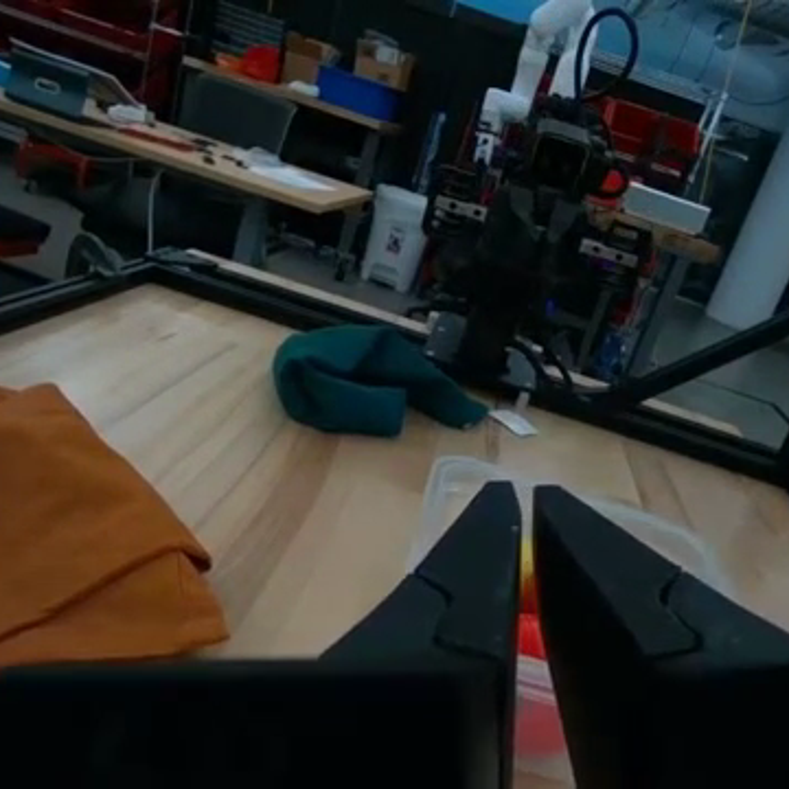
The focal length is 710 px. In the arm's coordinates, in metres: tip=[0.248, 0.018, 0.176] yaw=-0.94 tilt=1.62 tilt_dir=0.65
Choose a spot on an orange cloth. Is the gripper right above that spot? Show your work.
Orange cloth: pixel (16, 559)
Spot straight below the gripper: below the picture
Offset right in the picture ≈ -0.160 m
Offset up in the picture ≈ 0.174 m
Picture right, in the arm's axes = (cos(yaw), sin(yaw)) = (cos(-0.94), sin(-0.94)) = (0.590, -0.808)
Picture up, in the arm's axes = (-sin(yaw), cos(yaw)) = (0.808, 0.590)
Move = offset right × picture right + offset up × picture up = -0.160 × (0.590, -0.808) + 0.174 × (0.808, 0.590) = (0.046, 0.232) m
Goal = tip + move = (0.248, 0.018) + (0.046, 0.232) = (0.294, 0.250) m
Length of the move = √(0.046² + 0.232²) = 0.237 m
Lined up (within 0.02 m)? 0.237 ≥ 0.02, so no
